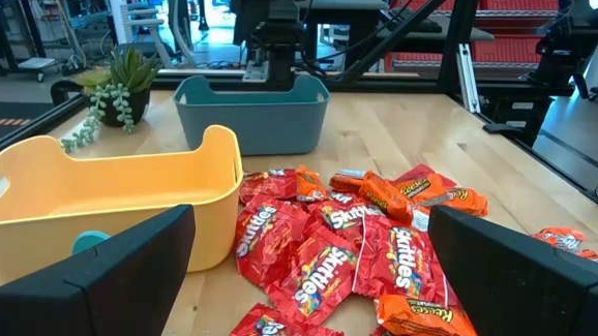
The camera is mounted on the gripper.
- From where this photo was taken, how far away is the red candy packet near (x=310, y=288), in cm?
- 25.3 centimeters
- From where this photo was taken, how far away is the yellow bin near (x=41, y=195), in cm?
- 32.2 centimeters
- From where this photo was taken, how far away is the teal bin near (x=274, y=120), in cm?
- 42.5 centimeters
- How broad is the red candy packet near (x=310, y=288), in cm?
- 5.1 centimeters
